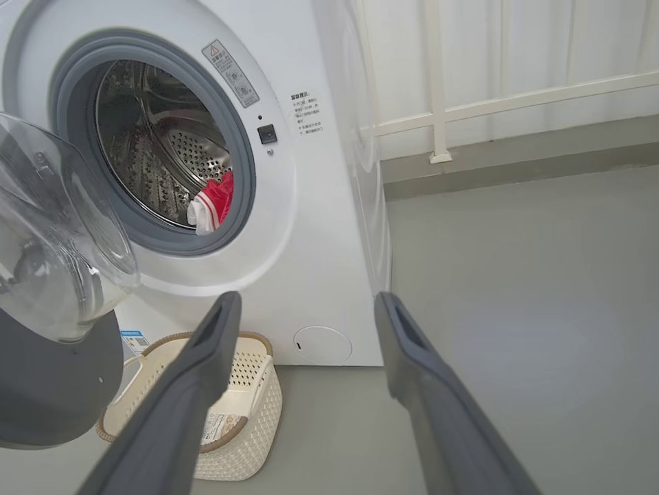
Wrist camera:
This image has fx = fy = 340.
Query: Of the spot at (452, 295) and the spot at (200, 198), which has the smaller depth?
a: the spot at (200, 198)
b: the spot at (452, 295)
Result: a
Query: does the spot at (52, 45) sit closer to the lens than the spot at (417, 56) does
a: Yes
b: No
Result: a
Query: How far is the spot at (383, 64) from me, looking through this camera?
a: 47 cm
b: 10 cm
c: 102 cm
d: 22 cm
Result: c
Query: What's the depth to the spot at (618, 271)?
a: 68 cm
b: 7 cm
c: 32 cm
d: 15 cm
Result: a
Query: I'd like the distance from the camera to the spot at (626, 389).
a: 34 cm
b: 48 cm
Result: b
